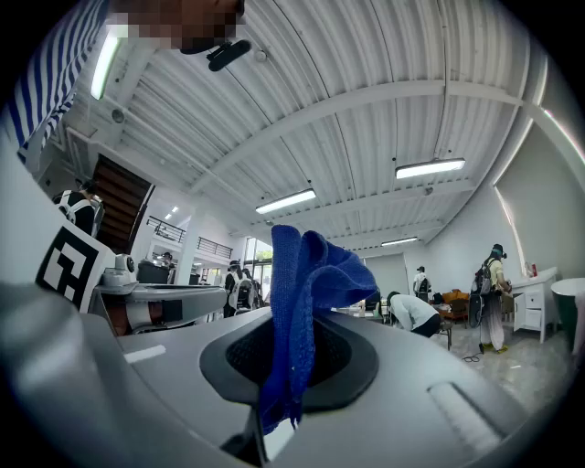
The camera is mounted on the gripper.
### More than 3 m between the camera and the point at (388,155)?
nope

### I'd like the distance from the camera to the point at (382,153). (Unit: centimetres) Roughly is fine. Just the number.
177

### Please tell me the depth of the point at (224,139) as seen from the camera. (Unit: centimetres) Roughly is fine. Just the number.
164

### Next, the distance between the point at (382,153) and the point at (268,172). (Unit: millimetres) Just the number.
1924

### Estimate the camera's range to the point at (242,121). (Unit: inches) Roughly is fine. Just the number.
56

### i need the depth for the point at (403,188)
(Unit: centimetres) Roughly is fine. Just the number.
234

